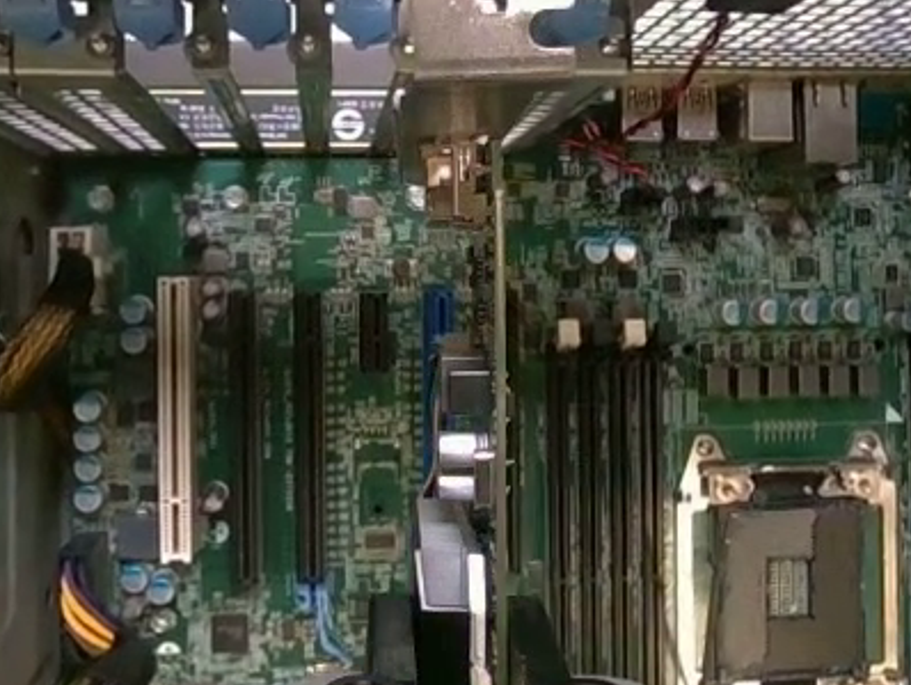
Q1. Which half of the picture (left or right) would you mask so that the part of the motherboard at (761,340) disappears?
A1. right

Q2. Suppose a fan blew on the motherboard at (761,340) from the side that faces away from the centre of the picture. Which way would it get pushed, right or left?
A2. left

